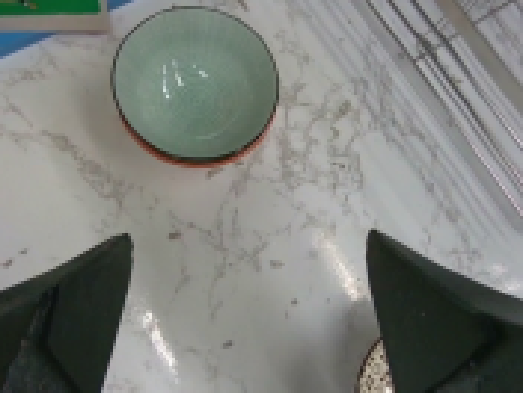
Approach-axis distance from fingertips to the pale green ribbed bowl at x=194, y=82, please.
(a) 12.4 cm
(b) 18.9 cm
(b)
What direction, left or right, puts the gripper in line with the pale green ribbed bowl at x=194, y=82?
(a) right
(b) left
(b)
